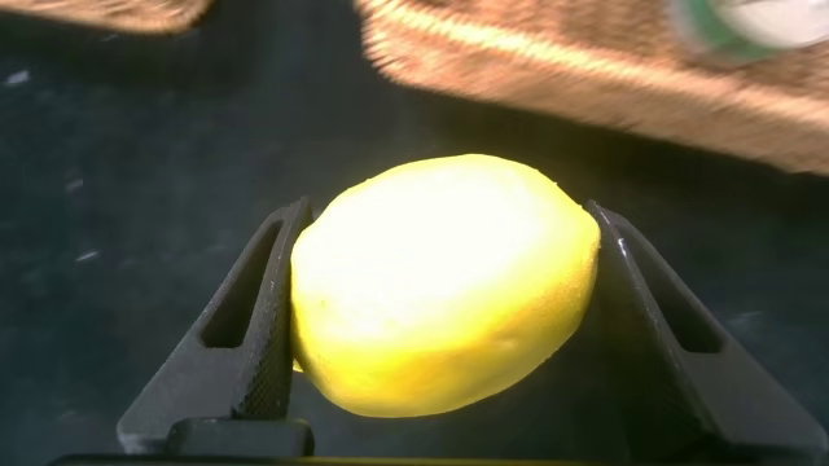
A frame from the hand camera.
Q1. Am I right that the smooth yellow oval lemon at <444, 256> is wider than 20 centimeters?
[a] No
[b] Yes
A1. a

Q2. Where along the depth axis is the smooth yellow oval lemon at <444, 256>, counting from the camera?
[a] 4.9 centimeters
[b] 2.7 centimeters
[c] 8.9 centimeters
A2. c

